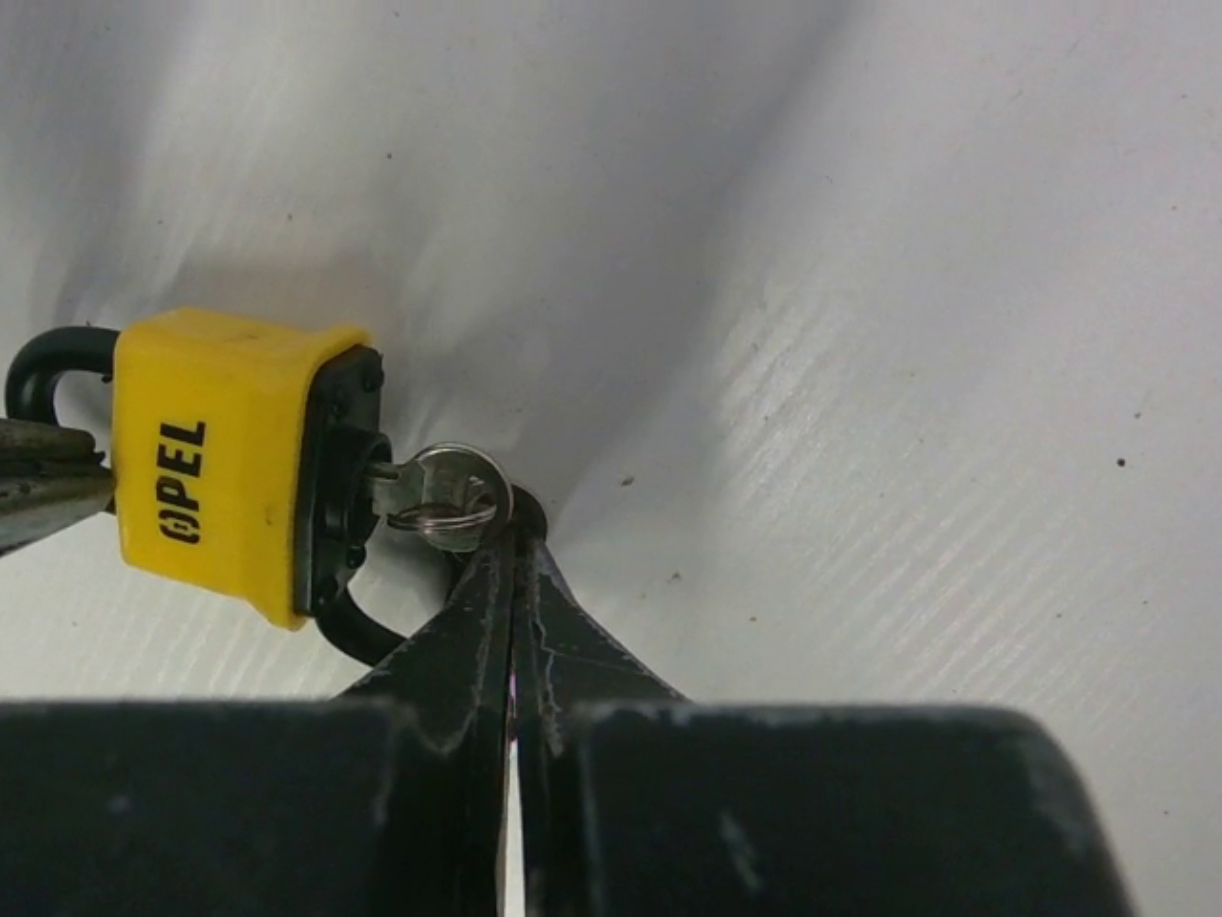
right or left: where does the yellow padlock have to go to get to the silver key?
right
Hey, quick question: would the silver key be too wide for the gripper if the fingers open to 0.05m? Answer yes or no.
no
